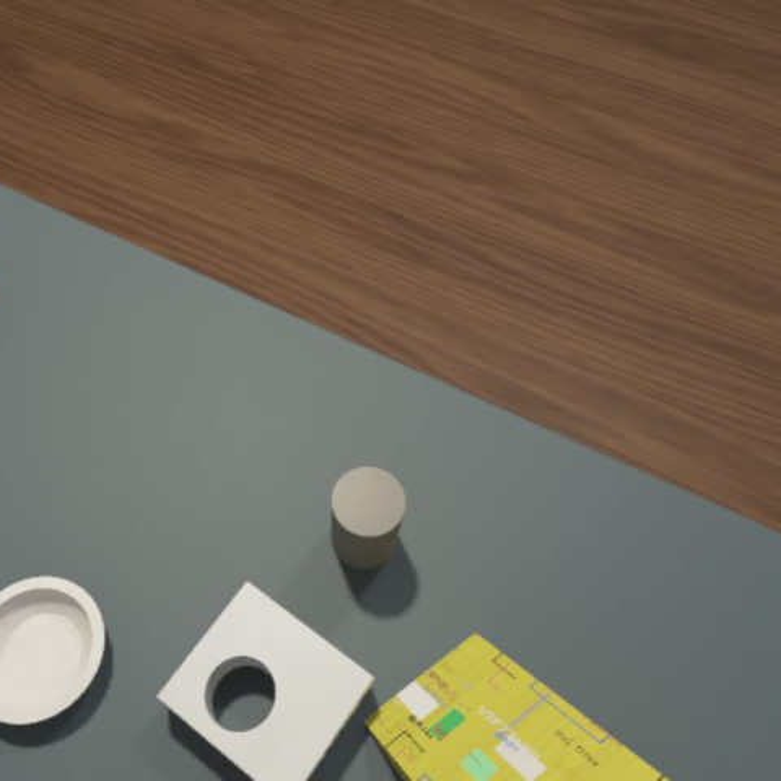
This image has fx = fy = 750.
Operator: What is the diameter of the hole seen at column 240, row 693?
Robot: about 3cm
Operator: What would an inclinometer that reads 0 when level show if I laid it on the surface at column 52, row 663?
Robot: about 0 deg
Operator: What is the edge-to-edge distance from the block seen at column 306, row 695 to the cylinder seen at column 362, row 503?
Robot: about 4cm
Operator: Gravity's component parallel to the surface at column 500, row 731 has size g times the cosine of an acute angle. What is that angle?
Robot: about 45 deg
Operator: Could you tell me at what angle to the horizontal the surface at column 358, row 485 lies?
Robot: about 0 deg
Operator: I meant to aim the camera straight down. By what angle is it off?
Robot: about 29 deg
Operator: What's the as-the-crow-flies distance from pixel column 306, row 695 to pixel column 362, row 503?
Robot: about 8cm
